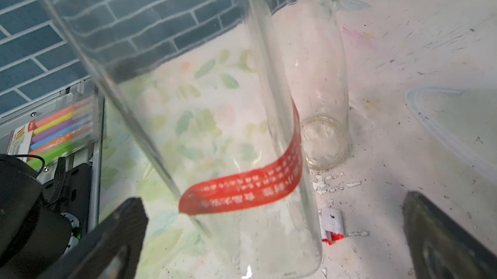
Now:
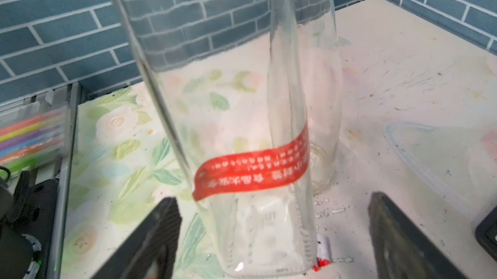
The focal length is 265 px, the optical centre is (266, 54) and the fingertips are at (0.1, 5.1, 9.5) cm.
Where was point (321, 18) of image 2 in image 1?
out of view
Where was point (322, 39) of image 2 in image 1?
[321, 10]
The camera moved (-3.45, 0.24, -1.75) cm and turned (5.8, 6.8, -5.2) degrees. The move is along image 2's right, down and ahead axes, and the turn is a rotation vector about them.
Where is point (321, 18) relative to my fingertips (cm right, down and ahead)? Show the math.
Match in image 1: out of view, so can't triangulate
Depth ≈ 21.5 cm
Right of the camera ≈ 4.4 cm
Down from the camera ≈ -2.7 cm
From the fingertips = (right, down, depth) - fingertips = (4.4, -2.7, 21.5) - (0.1, 5.1, 9.5) = (4.3, -7.8, 12.0) cm
Would the fingertips close on that exact spot? no
